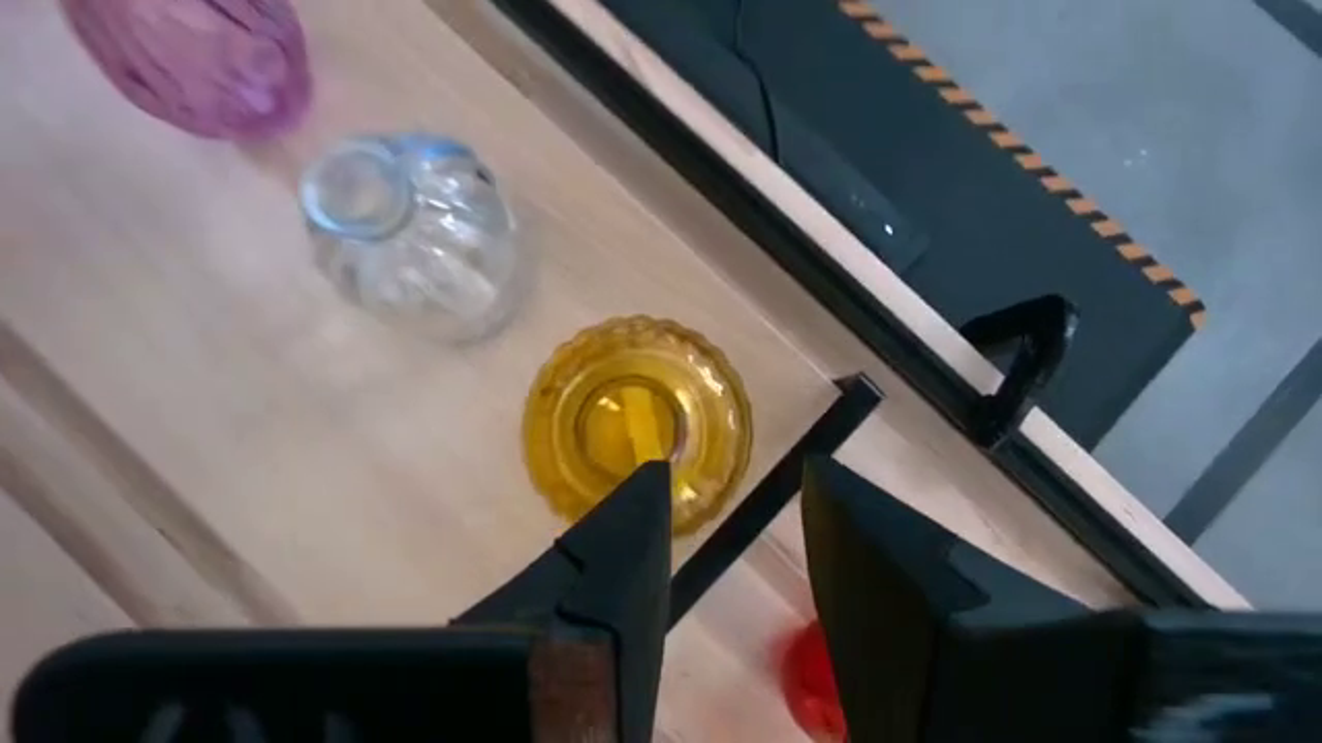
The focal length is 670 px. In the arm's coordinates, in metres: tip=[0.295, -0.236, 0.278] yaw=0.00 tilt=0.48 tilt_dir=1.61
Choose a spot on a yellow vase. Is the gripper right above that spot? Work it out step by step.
Yellow vase: pixel (631, 422)
Spot straight below the gripper: (720, 476)
Gap right in the picture ≈ -0.023 m
Gap up in the picture ≈ 0.014 m
Picture right, in the arm's axes = (cos(yaw), sin(yaw)) = (cos(0.00), sin(0.00)) = (1.000, 0.000)
Picture up, in the arm's axes = (-sin(yaw), cos(yaw)) = (0.000, 1.000)
Move = gap right · picture right + gap up · picture up = -0.023 · (1.000, 0.000) + 0.014 · (0.000, 1.000) = (-0.023, 0.014) m
New position = tip + move = (0.295, -0.236) + (-0.023, 0.014) = (0.272, -0.222) m
Distance to move = √((-0.023)² + 0.014²) = 0.027 m
Lined up (within 0.02 m)? 0.027 ≥ 0.02, so no
